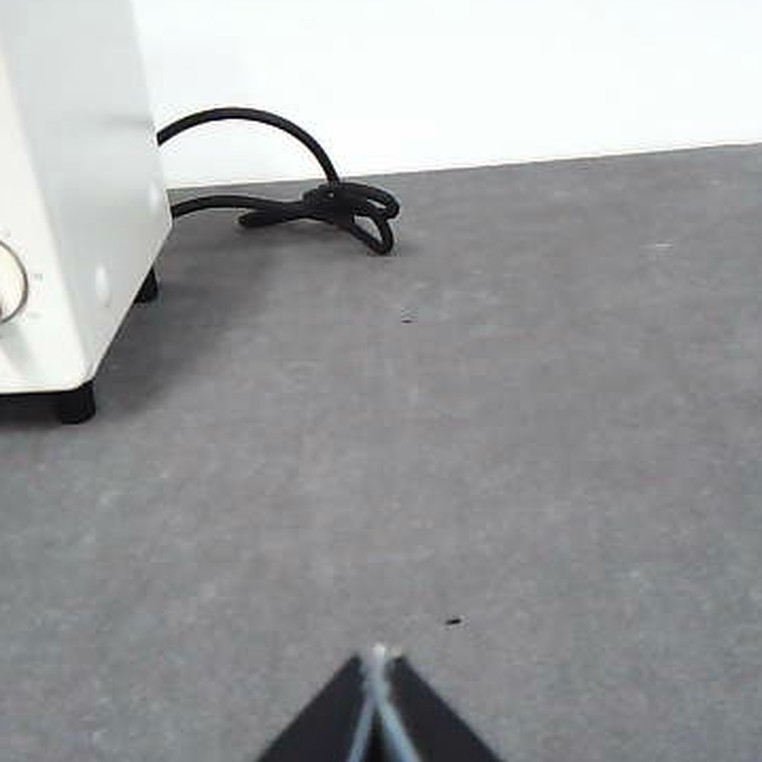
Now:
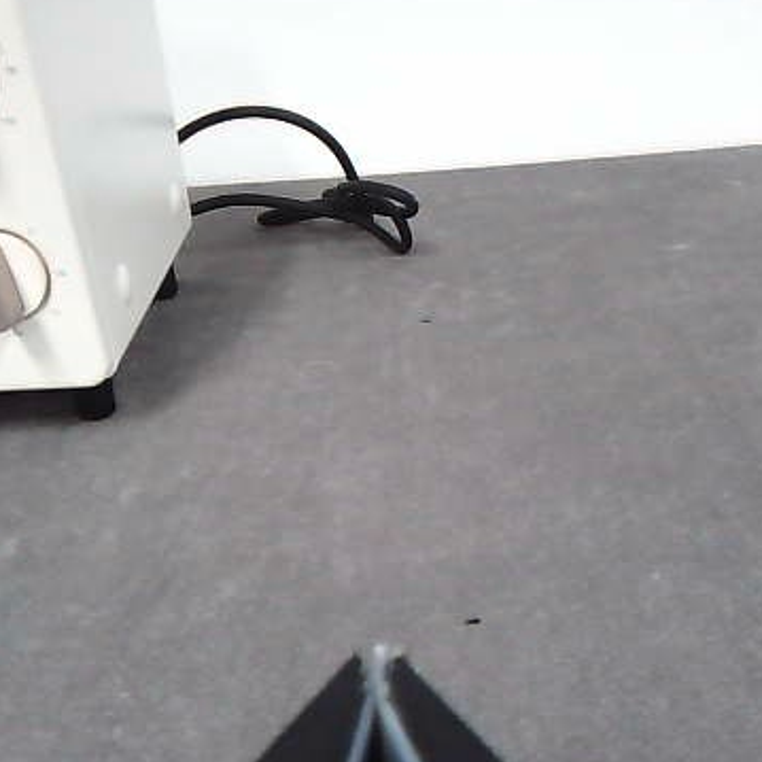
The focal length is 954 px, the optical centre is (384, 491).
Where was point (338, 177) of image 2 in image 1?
[319, 178]
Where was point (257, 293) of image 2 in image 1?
[239, 295]
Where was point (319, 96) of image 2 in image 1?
[300, 99]
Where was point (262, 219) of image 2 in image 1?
[243, 221]
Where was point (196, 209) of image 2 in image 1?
[176, 211]
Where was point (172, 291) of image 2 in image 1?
[153, 293]
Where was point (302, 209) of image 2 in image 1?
[283, 210]
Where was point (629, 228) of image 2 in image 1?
[610, 227]
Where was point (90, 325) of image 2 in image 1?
[68, 328]
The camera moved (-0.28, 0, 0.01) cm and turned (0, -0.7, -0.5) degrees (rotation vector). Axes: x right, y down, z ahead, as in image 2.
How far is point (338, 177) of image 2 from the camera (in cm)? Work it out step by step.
Same point in image 1: (319, 178)
Lens distortion: small
Without the rotation = (319, 178) rotated by (0, 0.7, 0.5) degrees = (333, 178)
Shift in x = 333 - 338 = -5 px, too small to triangulate
Depth ≈ 75.3 cm
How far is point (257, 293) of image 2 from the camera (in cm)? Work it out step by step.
Same point in image 1: (239, 295)
Lens distortion: small
Without the rotation = (239, 295) rotated by (0, 0.7, 0.5) degrees = (253, 294)
Shift in x = 253 - 257 = -4 px, too small to triangulate
Depth ≈ 55.8 cm
